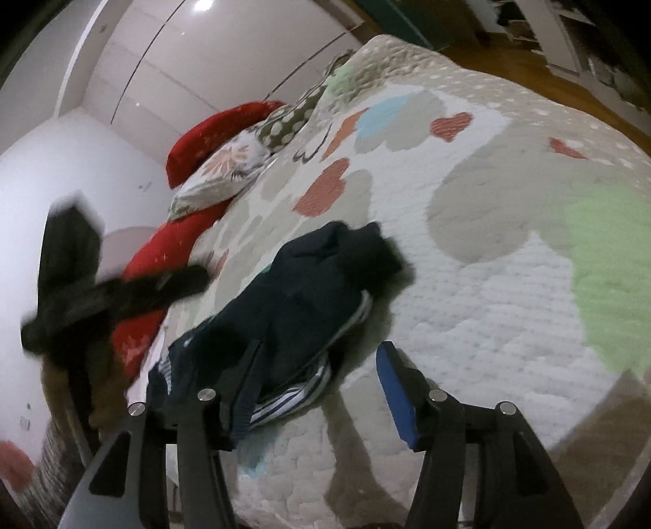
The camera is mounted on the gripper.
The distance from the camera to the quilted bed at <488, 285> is 10 centimeters.
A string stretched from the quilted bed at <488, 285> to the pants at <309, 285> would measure 10 centimeters.
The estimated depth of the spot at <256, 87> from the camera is 157 centimeters.
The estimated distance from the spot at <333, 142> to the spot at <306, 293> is 29 centimeters.
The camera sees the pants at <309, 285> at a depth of 15 centimeters.
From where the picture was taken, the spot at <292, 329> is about 15 centimeters away.
